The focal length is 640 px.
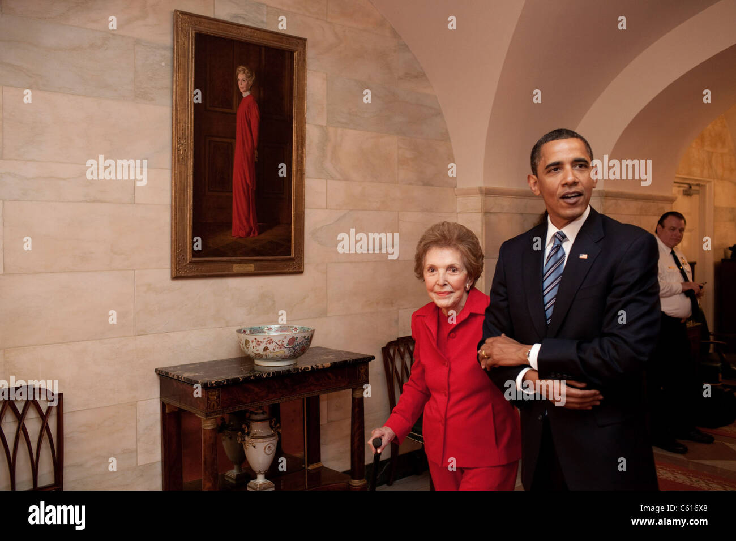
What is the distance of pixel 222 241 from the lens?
3.96 m

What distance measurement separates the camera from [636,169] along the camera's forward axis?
19.5 ft

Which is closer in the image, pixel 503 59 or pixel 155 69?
pixel 155 69

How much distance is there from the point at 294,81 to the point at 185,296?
1611mm

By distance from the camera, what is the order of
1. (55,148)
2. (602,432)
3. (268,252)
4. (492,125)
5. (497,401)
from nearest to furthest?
(602,432) → (497,401) → (55,148) → (268,252) → (492,125)

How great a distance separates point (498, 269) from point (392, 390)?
2.80 meters

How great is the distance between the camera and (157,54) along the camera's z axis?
3.68 m

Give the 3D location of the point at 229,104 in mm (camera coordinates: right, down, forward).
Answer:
(-861, -1033, 3955)

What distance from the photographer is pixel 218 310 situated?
399 cm

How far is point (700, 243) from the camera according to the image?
8.78 metres

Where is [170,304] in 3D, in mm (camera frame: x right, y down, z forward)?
(-1169, 200, 3770)

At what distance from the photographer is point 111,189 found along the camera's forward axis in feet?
11.6

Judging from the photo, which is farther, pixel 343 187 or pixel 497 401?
pixel 343 187

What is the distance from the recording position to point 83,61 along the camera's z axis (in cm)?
341

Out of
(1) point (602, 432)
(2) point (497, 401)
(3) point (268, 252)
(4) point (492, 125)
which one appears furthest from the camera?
(4) point (492, 125)

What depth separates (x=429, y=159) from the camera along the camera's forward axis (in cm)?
520

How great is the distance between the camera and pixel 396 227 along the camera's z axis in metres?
4.97

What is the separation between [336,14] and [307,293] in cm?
200

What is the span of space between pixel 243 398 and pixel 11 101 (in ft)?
6.32

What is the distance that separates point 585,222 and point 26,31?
2.92 m

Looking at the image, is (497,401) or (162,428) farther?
(162,428)

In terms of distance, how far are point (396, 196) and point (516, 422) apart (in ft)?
9.57

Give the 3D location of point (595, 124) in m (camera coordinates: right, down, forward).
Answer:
(2.00, -1.29, 5.61)
